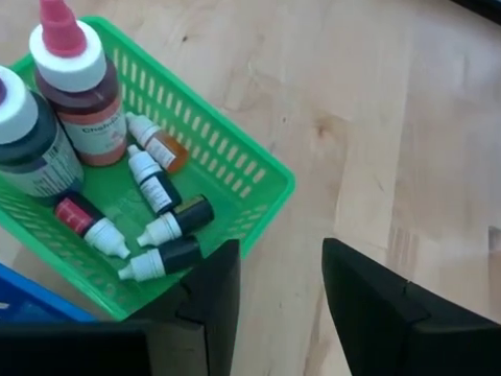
<question>In a right-to-left scan of the image, is the pink-capped bottle at (74, 73) met after or before the midpoint? Return JSON.</question>
<answer>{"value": "after"}</answer>
<question>In a Cartesian frame with y pointing up over the image, would subtracting the y of the pink-capped bottle at (74, 73) from the y of the purple-capped bottle at (9, 131) give a negative or positive number? Return JSON.</question>
<answer>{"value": "negative"}</answer>
